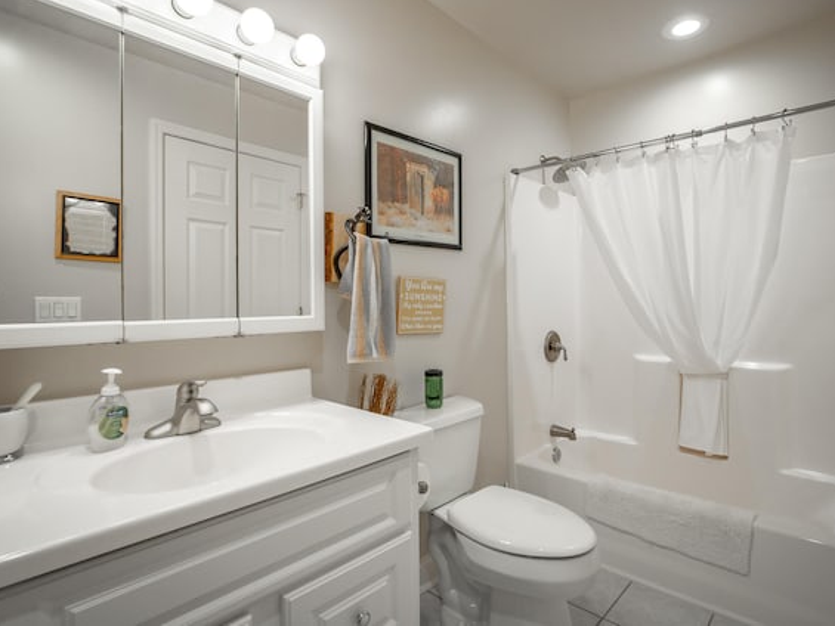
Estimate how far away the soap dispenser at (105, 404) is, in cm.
97.8
